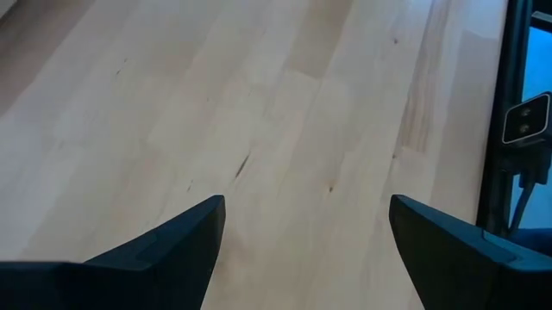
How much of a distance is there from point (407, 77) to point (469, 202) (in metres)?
0.148

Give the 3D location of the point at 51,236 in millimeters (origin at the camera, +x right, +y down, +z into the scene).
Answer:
(-199, 69, 241)

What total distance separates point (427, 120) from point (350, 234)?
150 mm

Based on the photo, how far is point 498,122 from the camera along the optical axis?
297mm

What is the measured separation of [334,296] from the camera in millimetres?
241

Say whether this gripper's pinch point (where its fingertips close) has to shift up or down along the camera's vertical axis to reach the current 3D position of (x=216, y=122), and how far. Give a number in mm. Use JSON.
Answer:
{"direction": "up", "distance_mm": 55}

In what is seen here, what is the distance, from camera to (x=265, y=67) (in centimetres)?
30.5

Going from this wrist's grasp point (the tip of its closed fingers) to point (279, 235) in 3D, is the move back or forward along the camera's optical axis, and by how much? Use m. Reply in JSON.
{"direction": "forward", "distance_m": 0.144}

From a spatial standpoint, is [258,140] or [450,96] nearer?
[258,140]

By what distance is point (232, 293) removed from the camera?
237 mm

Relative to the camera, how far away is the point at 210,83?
29.5 centimetres

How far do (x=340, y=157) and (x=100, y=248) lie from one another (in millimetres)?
234

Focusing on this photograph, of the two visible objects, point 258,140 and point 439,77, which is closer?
point 258,140

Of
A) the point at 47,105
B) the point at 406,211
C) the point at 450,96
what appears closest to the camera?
the point at 406,211

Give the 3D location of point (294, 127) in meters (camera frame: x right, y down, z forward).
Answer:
(0.016, -0.032, 0.286)

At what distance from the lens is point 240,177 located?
267mm

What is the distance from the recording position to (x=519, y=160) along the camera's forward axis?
266 millimetres

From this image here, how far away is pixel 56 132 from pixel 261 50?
223 millimetres

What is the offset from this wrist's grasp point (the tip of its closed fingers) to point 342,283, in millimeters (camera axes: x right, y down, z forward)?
(47, 92, 135)

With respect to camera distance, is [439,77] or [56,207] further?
[439,77]

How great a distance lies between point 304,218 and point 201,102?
6.17 inches

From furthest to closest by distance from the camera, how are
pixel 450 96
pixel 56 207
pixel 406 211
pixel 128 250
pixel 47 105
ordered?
pixel 450 96
pixel 47 105
pixel 56 207
pixel 406 211
pixel 128 250

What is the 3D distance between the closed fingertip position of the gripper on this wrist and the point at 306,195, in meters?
0.158

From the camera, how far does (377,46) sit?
0.323 meters

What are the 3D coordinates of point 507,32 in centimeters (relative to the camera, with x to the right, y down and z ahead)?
(28.2, -15.5, 34.0)

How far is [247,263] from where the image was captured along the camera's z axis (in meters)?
0.245

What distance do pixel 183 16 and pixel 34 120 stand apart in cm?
18.7
